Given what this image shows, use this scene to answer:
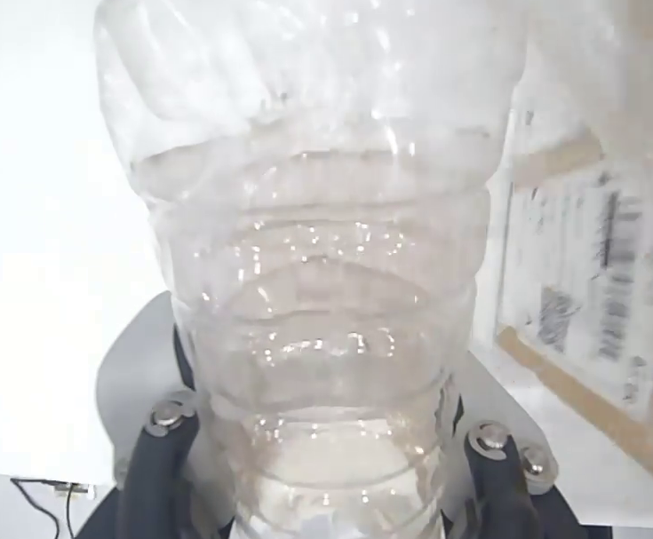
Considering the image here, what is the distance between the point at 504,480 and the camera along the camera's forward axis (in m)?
0.08

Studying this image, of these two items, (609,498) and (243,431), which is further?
(609,498)

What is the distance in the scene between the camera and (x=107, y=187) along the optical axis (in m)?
0.27

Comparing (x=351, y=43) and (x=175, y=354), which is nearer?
(x=351, y=43)

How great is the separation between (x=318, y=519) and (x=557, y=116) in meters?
0.25

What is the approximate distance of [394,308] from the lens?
0.262 feet

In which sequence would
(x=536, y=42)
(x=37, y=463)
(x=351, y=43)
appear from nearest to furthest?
(x=351, y=43) < (x=536, y=42) < (x=37, y=463)

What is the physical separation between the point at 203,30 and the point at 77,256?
24.7 cm

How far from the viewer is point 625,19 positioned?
23.0 centimetres

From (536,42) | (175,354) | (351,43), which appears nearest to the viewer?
(351,43)

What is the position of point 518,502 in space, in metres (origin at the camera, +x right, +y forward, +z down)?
(0.036, 0.074, 0.044)

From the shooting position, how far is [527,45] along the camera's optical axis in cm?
24.4

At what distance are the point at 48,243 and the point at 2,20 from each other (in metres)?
0.13

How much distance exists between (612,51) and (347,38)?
236 millimetres

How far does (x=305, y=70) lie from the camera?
0.07 metres

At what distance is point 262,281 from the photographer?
0.254 feet

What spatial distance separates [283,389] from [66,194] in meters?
0.25

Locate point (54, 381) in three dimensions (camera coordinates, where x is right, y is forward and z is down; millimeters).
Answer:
(-192, 286, 78)

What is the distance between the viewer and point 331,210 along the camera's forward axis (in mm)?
76

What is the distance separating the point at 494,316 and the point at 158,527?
0.770ft

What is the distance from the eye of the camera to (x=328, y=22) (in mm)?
71

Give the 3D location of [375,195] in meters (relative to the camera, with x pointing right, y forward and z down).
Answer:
(0.009, 0.077, -0.013)

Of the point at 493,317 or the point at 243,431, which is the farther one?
the point at 493,317
